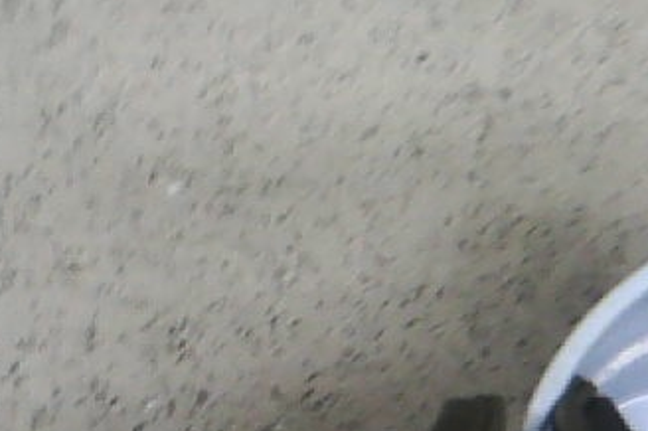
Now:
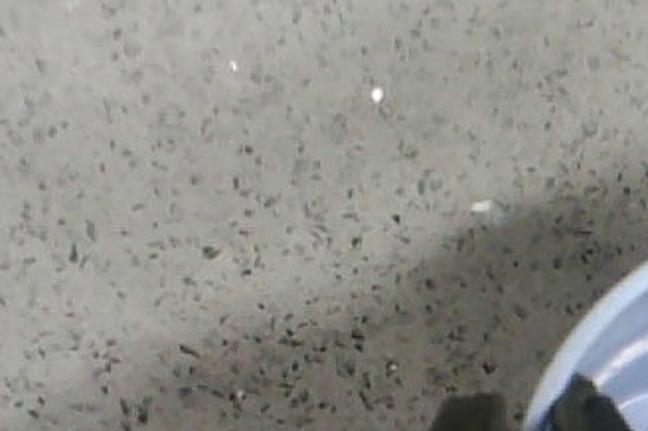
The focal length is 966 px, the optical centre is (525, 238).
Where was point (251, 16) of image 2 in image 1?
out of view
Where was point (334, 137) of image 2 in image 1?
out of view
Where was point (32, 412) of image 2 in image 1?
out of view
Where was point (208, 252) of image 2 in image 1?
out of view
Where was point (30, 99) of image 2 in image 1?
out of view
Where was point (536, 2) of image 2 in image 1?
out of view
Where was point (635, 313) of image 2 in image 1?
moved
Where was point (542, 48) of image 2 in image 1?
out of view
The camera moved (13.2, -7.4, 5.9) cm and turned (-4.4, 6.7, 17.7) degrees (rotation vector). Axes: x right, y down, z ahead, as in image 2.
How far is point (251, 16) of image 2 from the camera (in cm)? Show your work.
In image 1: out of view, so can't triangulate
Depth ≈ 22.5 cm
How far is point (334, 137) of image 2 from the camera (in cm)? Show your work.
In image 1: out of view, so can't triangulate
Depth ≈ 22.2 cm
